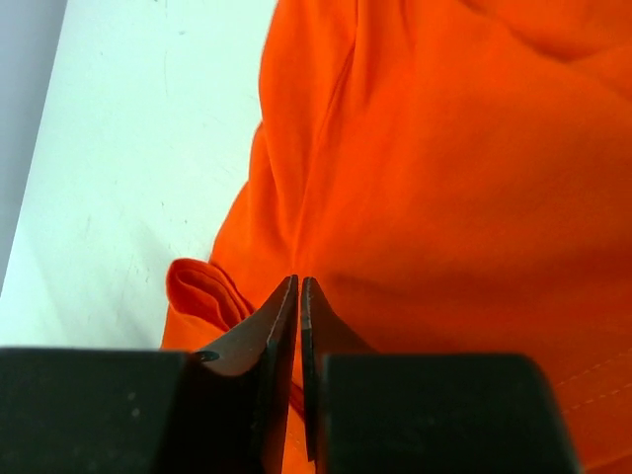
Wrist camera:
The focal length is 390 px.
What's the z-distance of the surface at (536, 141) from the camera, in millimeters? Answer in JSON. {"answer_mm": 122}
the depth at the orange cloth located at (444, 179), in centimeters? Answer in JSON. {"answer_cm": 13.8}
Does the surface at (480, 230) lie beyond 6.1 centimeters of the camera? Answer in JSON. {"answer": true}
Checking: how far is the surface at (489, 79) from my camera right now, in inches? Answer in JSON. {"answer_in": 5.2}
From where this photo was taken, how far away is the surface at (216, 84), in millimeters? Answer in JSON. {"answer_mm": 252}
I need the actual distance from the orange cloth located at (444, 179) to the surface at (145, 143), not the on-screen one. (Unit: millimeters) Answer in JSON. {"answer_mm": 262}
